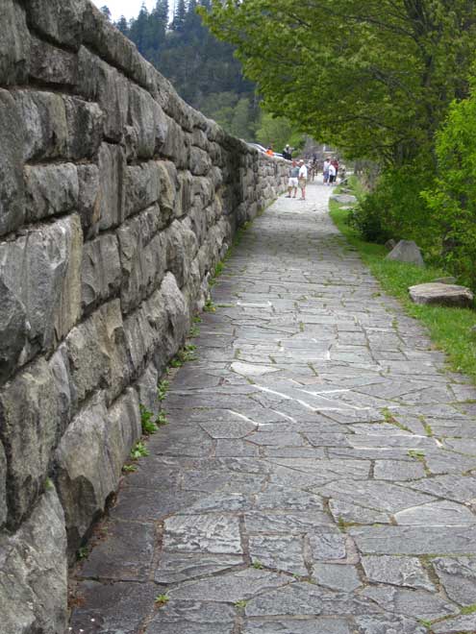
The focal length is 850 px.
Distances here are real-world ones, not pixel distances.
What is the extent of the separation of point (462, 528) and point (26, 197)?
7.85 feet

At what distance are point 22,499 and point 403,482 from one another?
92.5 inches

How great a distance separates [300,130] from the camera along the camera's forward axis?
680 inches

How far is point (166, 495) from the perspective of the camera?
4027mm

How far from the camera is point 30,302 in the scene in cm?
255

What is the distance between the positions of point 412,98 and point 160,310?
397 inches

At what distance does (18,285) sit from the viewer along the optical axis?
2.42 m

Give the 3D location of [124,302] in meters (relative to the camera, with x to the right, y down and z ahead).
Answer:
(-0.60, -0.08, 4.50)

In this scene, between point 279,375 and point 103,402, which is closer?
point 103,402

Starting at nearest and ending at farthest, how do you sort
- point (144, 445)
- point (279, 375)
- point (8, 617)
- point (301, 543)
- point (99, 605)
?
point (8, 617)
point (99, 605)
point (301, 543)
point (144, 445)
point (279, 375)

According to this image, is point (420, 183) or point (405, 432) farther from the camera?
point (420, 183)

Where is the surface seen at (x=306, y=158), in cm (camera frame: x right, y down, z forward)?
(612, -1427, 7656)

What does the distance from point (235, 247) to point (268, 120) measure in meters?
62.1

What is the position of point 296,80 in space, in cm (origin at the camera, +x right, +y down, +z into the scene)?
(100, -406, 1462)

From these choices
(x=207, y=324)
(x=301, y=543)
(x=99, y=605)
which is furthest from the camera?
(x=207, y=324)

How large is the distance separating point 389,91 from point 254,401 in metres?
10.5

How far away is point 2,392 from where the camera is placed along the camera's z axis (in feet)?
7.64

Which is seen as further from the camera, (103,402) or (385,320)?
(385,320)

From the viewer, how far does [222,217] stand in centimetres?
1286

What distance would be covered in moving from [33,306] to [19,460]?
1.51 feet

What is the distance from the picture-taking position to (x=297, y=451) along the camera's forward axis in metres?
4.73

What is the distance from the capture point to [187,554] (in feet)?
11.3

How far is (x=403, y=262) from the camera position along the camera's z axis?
13.6m
